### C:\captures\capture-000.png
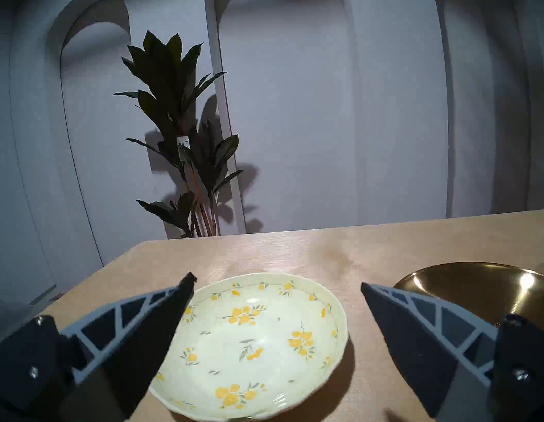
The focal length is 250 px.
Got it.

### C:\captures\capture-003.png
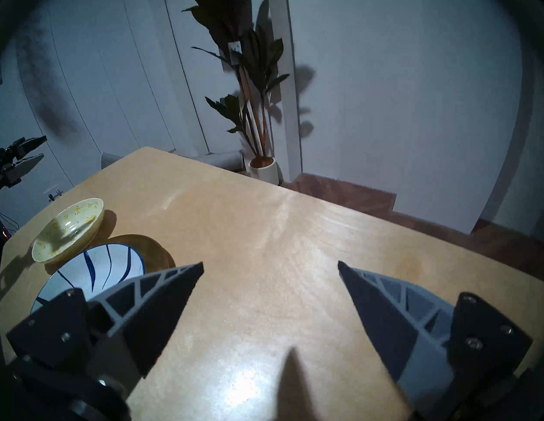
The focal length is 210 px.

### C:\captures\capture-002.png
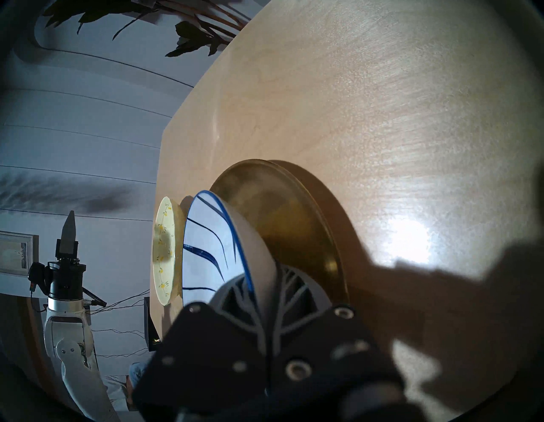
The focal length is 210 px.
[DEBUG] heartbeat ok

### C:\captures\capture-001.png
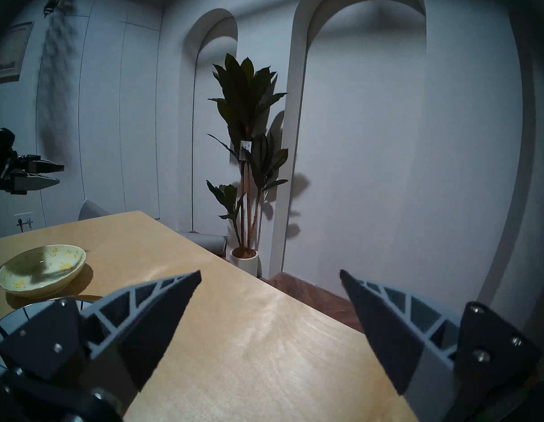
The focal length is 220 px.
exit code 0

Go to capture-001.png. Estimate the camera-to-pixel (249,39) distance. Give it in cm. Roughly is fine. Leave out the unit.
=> 146
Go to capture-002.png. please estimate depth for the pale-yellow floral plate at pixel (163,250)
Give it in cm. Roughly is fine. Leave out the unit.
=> 40
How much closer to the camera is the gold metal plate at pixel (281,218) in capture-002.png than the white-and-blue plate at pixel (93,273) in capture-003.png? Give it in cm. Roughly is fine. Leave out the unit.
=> 12
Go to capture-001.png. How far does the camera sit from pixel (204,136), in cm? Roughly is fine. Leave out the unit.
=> 220
